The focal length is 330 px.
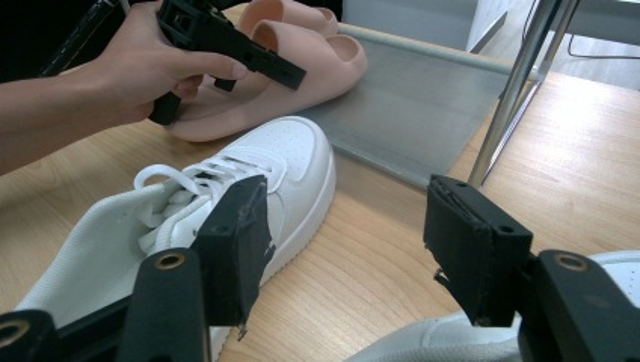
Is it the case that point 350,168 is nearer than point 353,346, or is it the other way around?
point 353,346

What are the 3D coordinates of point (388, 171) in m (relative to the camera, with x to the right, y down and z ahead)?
(0.065, -0.009, 0.310)

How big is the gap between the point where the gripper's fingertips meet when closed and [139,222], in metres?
0.133

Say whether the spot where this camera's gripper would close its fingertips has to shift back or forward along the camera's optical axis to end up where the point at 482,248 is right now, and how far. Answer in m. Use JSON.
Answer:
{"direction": "back", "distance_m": 0.038}

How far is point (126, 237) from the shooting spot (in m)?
0.181

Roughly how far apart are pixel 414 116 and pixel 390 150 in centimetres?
6.6

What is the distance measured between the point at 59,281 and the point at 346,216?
0.193 meters

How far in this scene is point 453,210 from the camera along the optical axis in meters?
0.086

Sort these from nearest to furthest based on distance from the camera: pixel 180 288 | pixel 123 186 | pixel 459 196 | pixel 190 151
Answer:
pixel 180 288 → pixel 459 196 → pixel 123 186 → pixel 190 151

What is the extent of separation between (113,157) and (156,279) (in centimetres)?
35.0

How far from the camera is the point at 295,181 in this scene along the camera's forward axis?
23.0 centimetres

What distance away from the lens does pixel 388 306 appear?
0.223 meters

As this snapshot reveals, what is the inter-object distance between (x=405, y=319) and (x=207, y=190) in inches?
6.02

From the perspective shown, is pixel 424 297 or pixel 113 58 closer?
pixel 424 297

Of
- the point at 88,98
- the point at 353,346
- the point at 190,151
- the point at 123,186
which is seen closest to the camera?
the point at 353,346

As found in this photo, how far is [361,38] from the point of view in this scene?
523 millimetres

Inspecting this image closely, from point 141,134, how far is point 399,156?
291mm

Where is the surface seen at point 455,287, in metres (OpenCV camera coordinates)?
(0.036, 0.028, 0.087)

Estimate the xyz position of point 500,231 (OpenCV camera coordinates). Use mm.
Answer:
(39, 11, 71)

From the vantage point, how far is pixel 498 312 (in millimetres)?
76

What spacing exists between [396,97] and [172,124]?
0.840ft

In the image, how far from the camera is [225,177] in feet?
0.700

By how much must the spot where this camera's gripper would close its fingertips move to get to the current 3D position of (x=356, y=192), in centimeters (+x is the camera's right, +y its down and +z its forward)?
(2.5, 0.4, 18.6)

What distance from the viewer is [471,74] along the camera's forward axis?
429 millimetres

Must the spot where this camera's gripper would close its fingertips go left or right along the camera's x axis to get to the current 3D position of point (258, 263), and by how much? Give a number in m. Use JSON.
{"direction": "left", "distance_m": 0.026}

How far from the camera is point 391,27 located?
1.802m
